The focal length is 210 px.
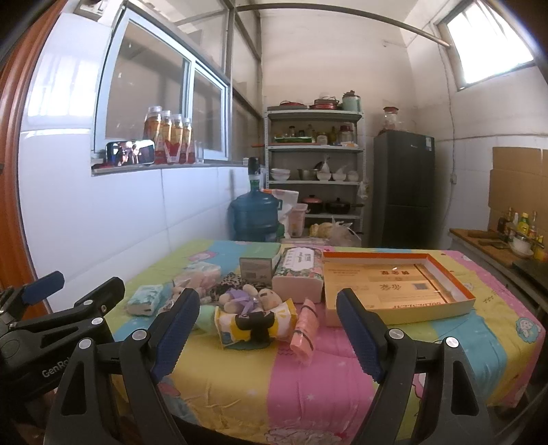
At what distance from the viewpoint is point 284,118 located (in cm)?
205.8

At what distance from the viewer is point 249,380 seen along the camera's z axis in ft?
0.665

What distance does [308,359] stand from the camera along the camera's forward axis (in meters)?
0.222

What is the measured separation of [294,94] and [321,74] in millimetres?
439

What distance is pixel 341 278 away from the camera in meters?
0.424

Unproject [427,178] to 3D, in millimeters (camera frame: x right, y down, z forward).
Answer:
(1501, -529, 1556)

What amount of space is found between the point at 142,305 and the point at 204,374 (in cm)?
17.5

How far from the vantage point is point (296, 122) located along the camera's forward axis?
213.0cm

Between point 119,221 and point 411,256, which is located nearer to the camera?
point 119,221

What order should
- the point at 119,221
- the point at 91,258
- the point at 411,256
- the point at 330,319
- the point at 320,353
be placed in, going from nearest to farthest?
the point at 320,353 → the point at 330,319 → the point at 91,258 → the point at 119,221 → the point at 411,256

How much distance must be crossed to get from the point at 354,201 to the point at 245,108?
4.883ft

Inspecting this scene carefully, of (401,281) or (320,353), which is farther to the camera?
(401,281)

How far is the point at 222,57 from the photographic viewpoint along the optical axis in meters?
1.061

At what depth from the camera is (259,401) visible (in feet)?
0.587

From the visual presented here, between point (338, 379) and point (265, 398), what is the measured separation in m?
0.087

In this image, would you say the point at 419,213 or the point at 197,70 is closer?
the point at 197,70

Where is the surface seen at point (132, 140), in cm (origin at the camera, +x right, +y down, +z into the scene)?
(-37.0, -25.3, 44.0)

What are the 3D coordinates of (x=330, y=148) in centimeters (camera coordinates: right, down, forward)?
(58.9, -83.3, 187.5)

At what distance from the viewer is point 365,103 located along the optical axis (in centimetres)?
192.6

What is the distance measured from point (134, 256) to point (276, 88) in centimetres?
245.0

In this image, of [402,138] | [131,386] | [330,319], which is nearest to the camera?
[131,386]

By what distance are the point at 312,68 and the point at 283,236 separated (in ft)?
6.860

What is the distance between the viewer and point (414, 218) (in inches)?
67.26
